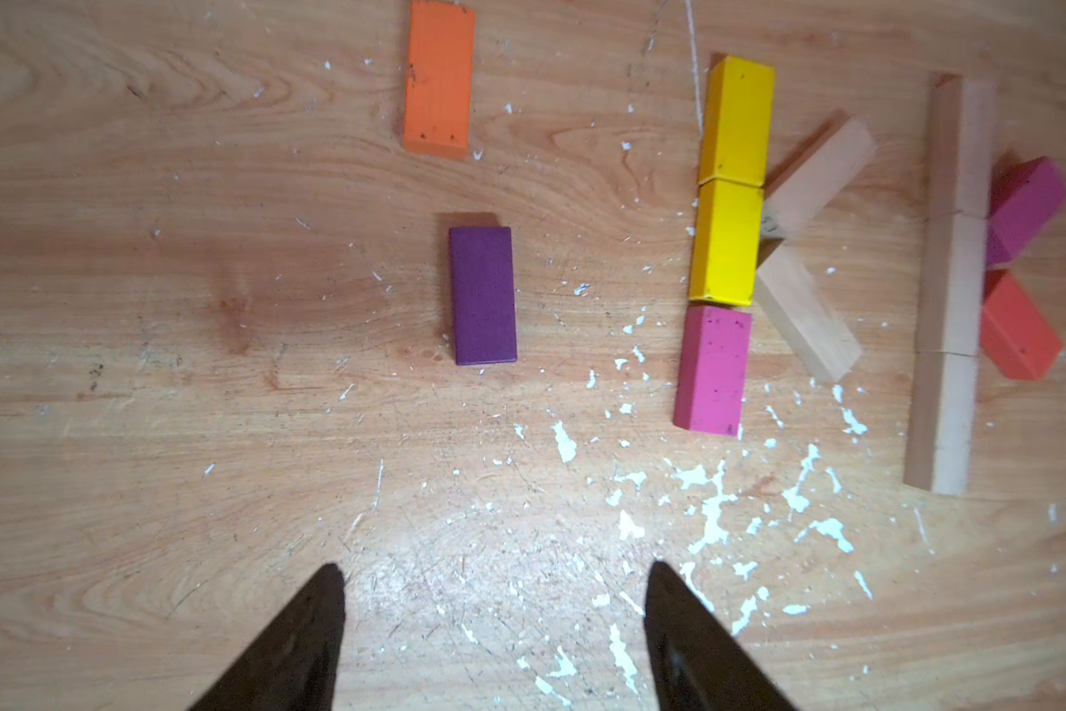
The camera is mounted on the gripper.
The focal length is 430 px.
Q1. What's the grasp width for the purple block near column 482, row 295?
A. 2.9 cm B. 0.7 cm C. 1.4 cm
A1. A. 2.9 cm

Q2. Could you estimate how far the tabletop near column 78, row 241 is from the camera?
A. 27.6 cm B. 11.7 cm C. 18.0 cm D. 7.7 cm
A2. C. 18.0 cm

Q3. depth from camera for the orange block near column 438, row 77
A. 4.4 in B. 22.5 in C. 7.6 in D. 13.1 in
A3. C. 7.6 in

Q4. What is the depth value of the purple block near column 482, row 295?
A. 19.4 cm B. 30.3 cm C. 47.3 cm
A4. A. 19.4 cm

